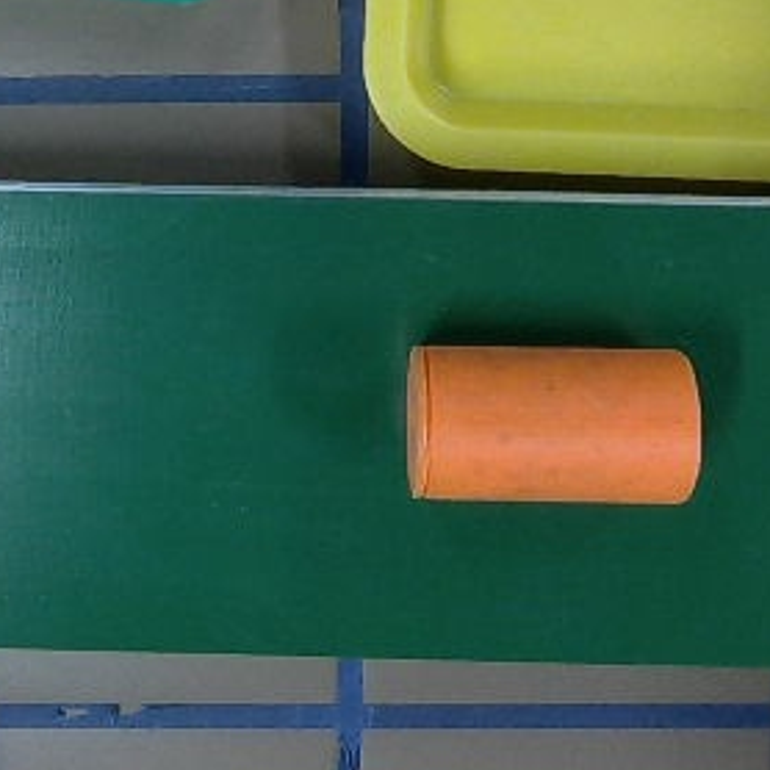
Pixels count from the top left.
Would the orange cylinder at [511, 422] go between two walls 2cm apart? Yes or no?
No
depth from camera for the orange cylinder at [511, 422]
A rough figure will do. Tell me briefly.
The camera sees the orange cylinder at [511, 422] at a depth of 37cm.
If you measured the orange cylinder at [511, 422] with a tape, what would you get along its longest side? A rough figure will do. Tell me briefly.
The object referred to as the orange cylinder at [511, 422] is roughly 8cm long.
